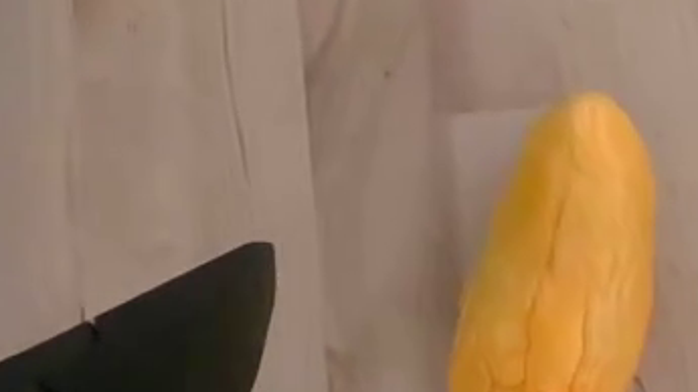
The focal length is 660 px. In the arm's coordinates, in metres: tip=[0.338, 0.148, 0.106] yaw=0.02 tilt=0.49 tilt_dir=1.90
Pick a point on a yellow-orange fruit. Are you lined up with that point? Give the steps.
Yellow-orange fruit: at (553, 294)
Spot straight below the gripper: (521, 254)
Offset right in the image: about 0.009 m
Offset up in the image: about -0.010 m
Image right, in the arm's axes = (cos(yaw), sin(yaw)) = (cos(0.02), sin(0.02)) = (1.000, 0.020)
Image up, in the arm's axes = (-sin(yaw), cos(yaw)) = (-0.020, 1.000)
Move = offset right * image right + offset up * image up = 0.009 * (1.000, 0.020) + (-0.010) * (-0.020, 1.000) = (0.009, -0.010) m
Goal = tip + move = (0.338, 0.148) + (0.009, -0.010) = (0.347, 0.138) m
Distance to move = sqrt(0.009^2 + (-0.010)^2) = 0.013 m
Lined up (within 0.02 m)? 0.013 < 0.02, so yes
